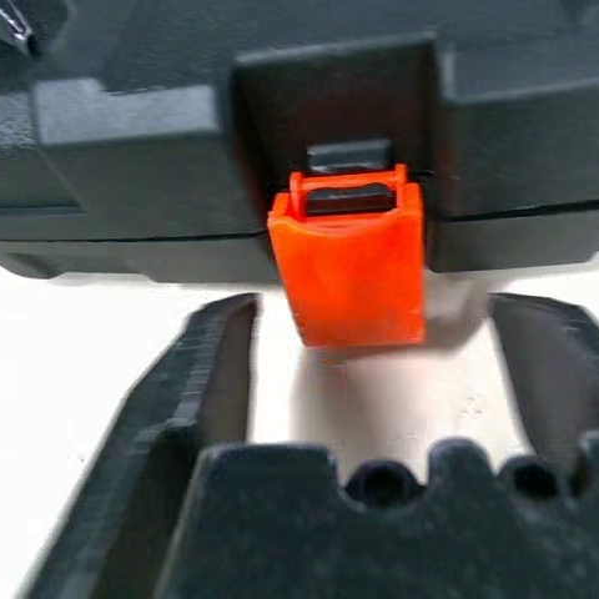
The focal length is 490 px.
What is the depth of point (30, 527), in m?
0.105
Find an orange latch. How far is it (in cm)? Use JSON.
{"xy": [345, 231], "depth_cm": 8.6}
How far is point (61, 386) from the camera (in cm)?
12.1
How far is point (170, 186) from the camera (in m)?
0.093
